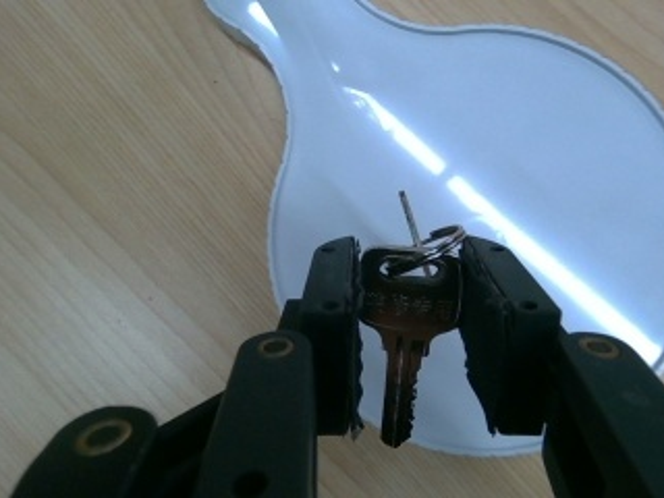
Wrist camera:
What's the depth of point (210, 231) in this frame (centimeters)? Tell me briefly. 20.7 cm.
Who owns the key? Can't tell from the photo
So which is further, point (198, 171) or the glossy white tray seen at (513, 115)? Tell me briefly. Point (198, 171) is further.
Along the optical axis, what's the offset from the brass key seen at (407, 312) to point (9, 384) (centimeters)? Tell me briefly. It's 12.6 cm farther away.
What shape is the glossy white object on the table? Rounded, narrowing to a neck
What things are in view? Gripper, key, metal ring, glossy white object, wood-grain surface
